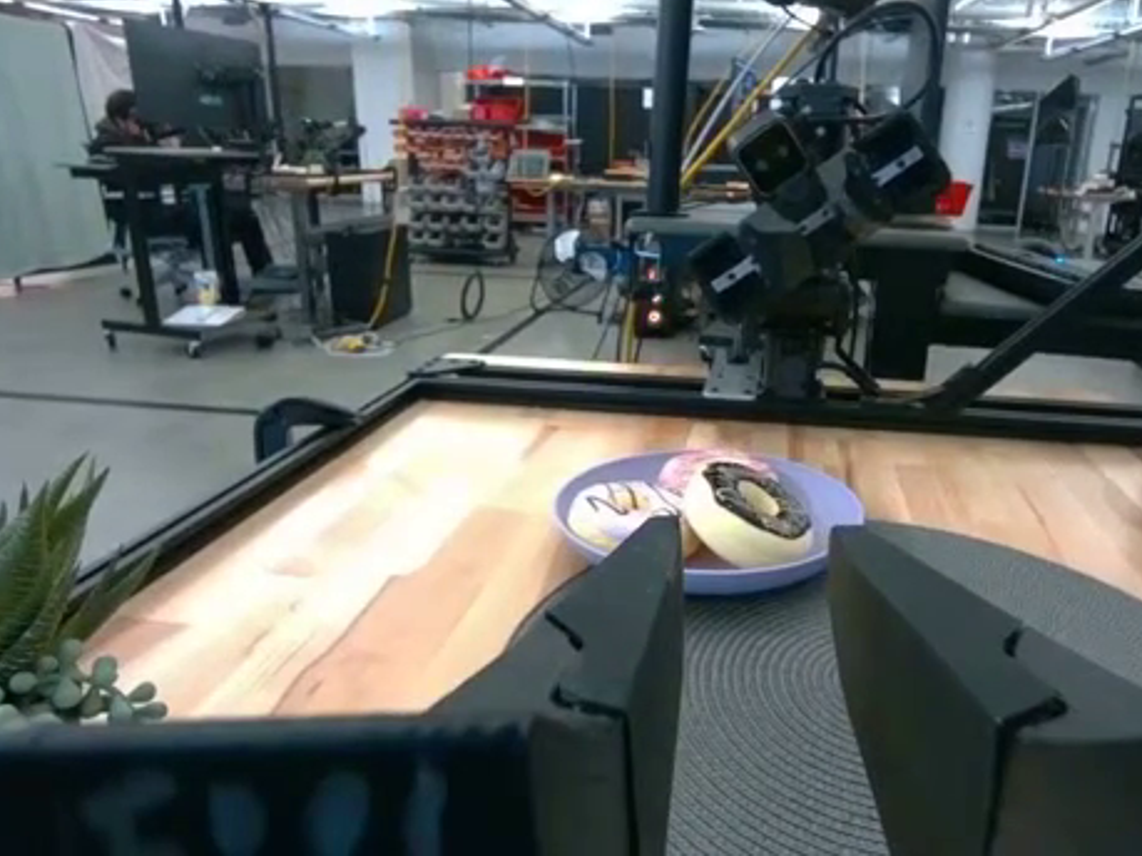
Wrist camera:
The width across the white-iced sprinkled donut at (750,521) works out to 7.5 cm.
